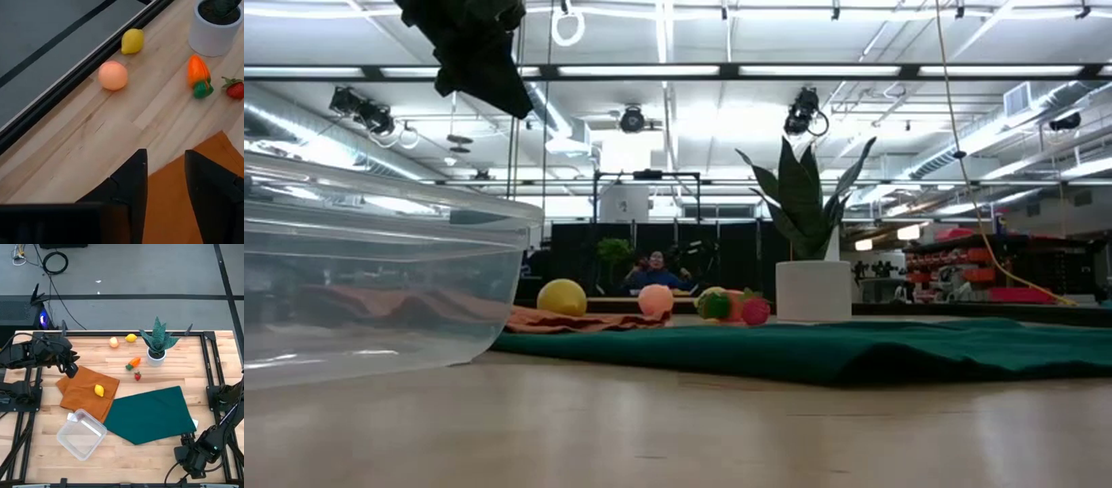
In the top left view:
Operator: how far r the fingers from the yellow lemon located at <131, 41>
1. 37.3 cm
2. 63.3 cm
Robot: 1. 37.3 cm
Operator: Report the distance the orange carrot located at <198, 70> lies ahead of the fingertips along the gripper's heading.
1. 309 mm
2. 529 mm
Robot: 1. 309 mm
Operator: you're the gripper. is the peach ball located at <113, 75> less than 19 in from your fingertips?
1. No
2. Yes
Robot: 2. Yes
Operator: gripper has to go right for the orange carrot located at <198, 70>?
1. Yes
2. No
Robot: 1. Yes
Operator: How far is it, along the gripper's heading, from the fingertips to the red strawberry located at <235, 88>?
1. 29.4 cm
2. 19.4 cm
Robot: 1. 29.4 cm
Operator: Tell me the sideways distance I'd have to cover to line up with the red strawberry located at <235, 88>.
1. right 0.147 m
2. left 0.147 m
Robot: 1. right 0.147 m
